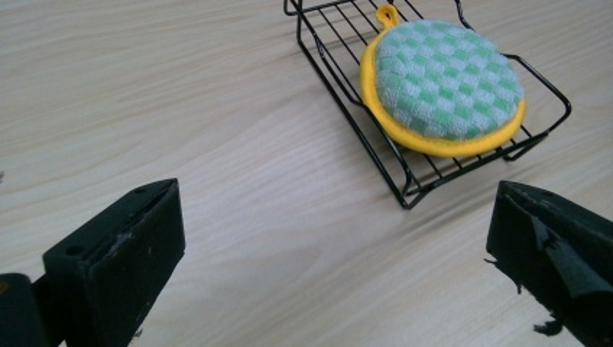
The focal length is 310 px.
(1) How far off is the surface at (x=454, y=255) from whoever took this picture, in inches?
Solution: 8.9 in
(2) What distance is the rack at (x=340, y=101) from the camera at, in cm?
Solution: 27.8 cm
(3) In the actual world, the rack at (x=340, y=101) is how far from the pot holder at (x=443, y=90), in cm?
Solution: 9.3 cm
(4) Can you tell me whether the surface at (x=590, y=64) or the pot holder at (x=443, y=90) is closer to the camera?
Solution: the pot holder at (x=443, y=90)
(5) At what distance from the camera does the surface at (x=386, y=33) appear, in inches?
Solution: 9.3 in
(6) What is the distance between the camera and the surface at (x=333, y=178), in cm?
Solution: 24.7 cm
